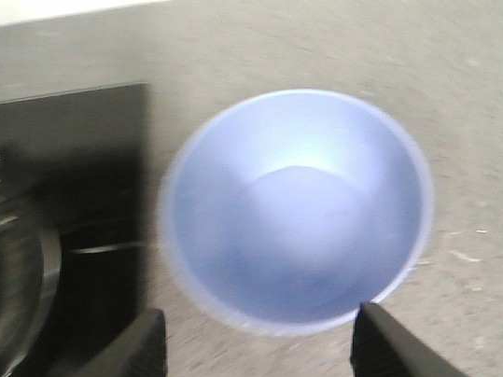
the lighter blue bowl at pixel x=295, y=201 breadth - 14.9 centimeters
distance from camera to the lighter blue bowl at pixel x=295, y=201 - 32.4 centimeters
